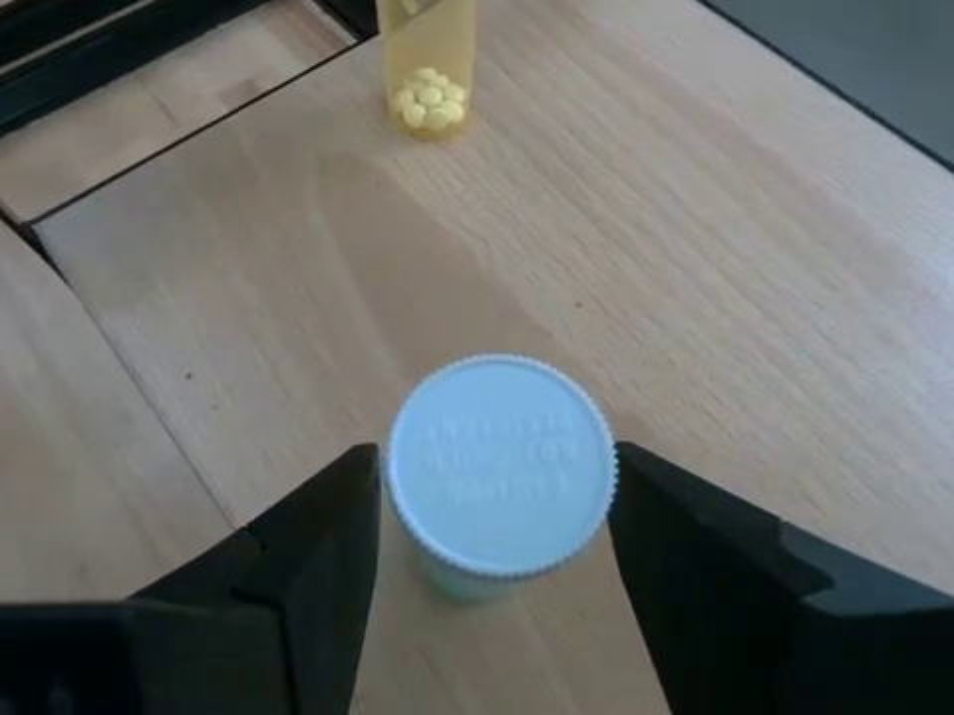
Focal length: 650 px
width of the white cap near 505,497?
Roughly 2.7 centimetres
